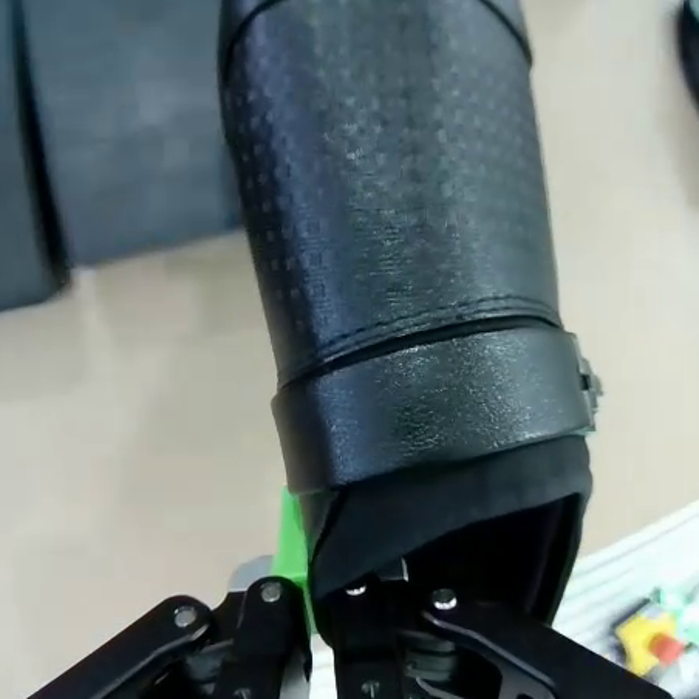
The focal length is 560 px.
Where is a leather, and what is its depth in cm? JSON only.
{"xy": [379, 116], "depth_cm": 9.2}
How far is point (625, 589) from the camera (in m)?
0.653
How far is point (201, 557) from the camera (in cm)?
42.0
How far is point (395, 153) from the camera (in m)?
0.092
